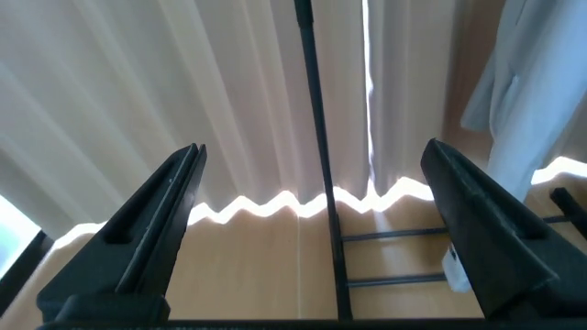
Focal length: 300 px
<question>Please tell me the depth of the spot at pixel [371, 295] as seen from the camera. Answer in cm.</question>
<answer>92.2 cm</answer>
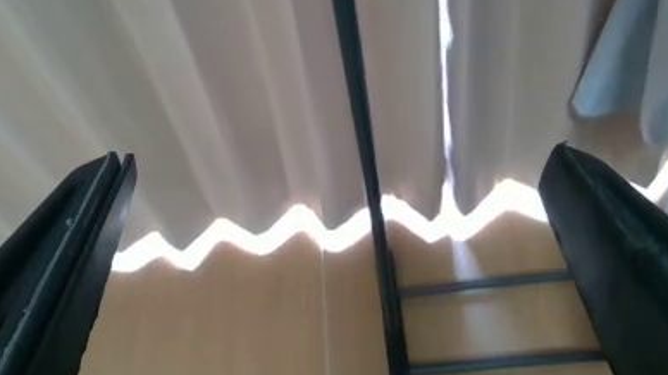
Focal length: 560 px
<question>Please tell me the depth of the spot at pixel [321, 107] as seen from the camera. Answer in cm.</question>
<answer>102.3 cm</answer>
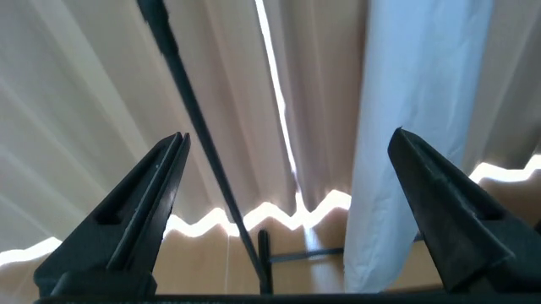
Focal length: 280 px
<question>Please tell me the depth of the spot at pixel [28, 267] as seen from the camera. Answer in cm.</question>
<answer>117.3 cm</answer>
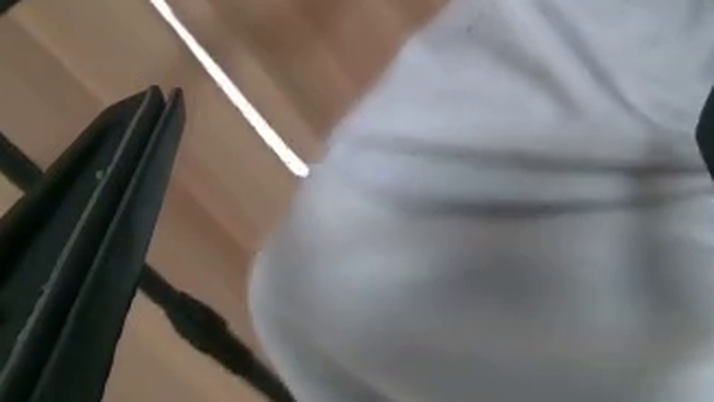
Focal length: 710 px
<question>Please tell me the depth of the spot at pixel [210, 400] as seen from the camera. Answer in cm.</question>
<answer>107.0 cm</answer>
